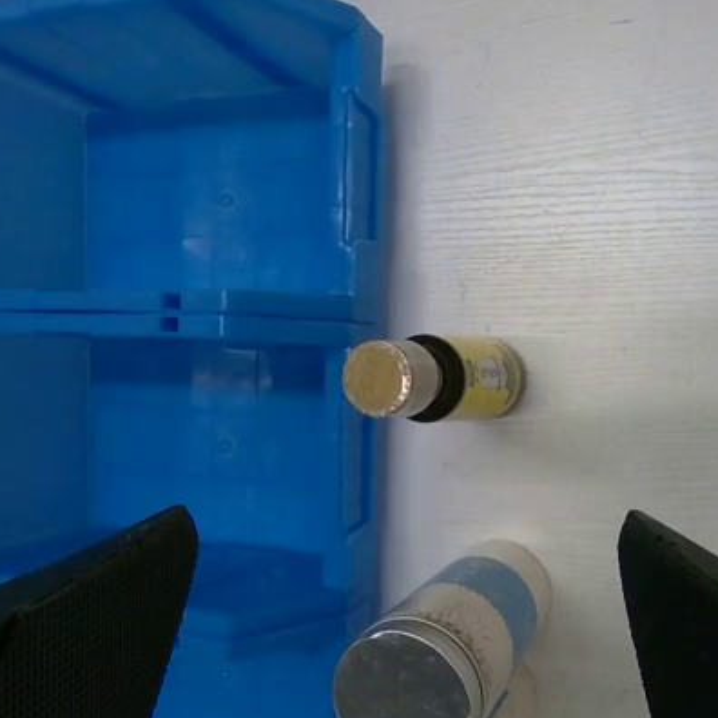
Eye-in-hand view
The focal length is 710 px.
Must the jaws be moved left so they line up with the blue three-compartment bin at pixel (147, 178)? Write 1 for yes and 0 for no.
1
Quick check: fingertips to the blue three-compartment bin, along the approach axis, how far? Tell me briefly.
337 mm in the pointing direction.
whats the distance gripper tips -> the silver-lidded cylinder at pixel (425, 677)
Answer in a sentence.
The silver-lidded cylinder at pixel (425, 677) is 128 mm away.
